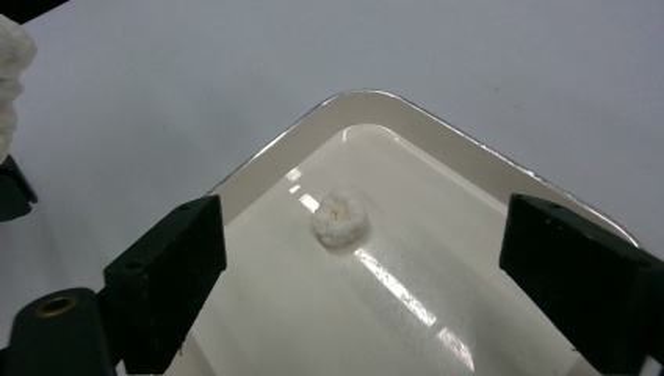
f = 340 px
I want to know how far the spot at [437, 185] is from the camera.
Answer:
About 152 millimetres.
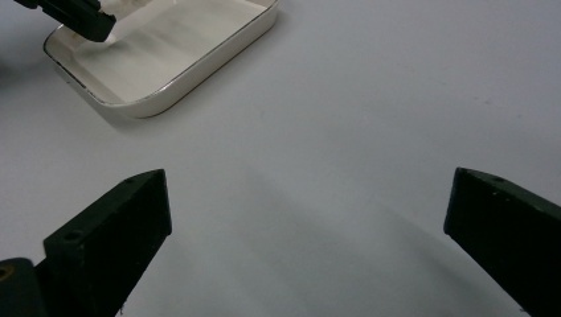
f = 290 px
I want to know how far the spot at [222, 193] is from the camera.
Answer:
About 139 millimetres.
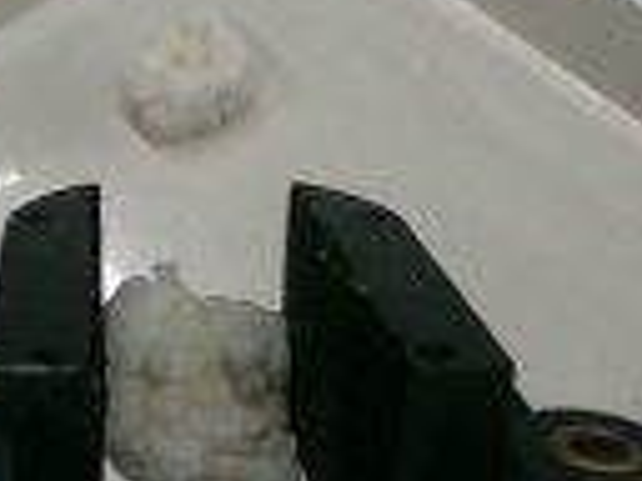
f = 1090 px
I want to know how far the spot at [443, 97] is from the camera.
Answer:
About 202 millimetres.
